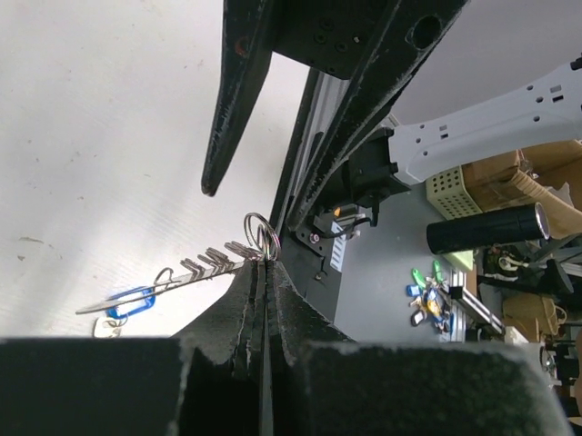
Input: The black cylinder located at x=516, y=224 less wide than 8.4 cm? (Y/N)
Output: Y
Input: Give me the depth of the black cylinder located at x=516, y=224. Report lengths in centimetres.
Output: I'd say 74.0 cm.
